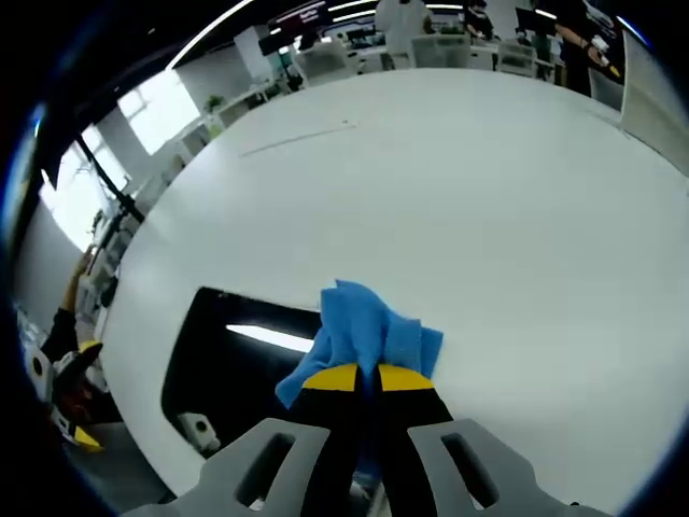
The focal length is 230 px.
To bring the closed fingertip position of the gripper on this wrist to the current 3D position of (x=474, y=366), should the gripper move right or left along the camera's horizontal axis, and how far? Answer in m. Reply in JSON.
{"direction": "right", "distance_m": 0.061}

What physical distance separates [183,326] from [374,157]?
30.2cm

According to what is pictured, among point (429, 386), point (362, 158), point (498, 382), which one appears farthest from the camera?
point (362, 158)

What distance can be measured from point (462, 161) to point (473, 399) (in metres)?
0.237

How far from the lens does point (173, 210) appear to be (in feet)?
1.318

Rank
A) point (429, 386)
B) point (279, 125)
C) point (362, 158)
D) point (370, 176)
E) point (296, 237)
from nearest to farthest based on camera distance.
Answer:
point (429, 386), point (296, 237), point (370, 176), point (362, 158), point (279, 125)

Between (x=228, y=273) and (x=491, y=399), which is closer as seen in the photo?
(x=491, y=399)

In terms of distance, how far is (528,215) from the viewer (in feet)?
0.531

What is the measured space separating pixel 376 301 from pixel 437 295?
49 mm

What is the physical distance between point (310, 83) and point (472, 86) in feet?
5.704

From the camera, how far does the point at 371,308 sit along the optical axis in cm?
12.4

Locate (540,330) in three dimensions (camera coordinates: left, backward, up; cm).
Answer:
(-12.5, -11.2, -4.5)

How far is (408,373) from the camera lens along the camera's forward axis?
94 millimetres

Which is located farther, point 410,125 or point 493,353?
point 410,125

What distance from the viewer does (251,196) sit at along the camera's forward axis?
0.294 metres

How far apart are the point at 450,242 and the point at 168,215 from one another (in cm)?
58.8

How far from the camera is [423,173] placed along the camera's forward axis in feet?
0.732

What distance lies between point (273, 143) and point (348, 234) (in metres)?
0.339

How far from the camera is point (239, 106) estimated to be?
2815mm

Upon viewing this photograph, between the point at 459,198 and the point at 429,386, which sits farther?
the point at 459,198

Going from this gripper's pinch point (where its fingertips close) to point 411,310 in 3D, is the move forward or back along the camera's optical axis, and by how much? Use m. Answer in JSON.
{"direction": "forward", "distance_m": 0.020}

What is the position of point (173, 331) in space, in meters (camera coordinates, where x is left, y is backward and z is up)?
(0.217, -0.195, -0.080)

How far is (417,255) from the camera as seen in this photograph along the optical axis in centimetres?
17.1

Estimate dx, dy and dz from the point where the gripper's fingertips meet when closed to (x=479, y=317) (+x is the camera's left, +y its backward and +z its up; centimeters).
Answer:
(-7.0, -0.4, 2.0)

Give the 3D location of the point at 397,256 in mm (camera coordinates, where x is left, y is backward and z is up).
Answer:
(-32, -175, 5)

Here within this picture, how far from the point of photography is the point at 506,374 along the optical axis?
0.349 feet

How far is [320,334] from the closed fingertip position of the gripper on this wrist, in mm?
36
